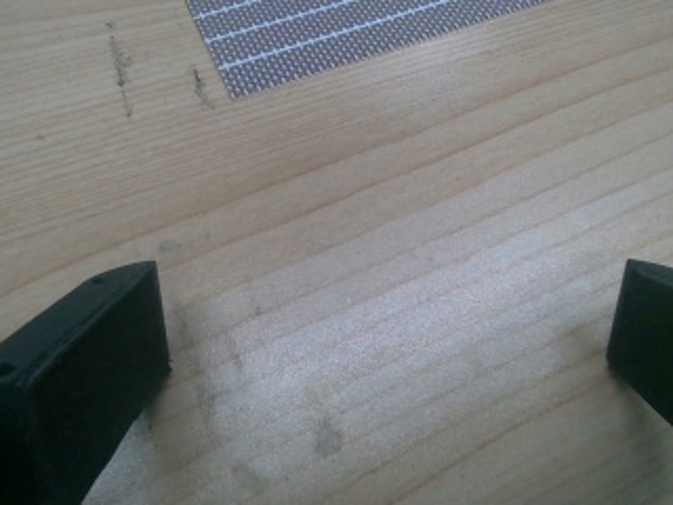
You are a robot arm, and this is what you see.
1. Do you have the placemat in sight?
Yes
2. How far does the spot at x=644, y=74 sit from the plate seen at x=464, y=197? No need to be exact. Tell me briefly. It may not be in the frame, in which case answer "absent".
absent
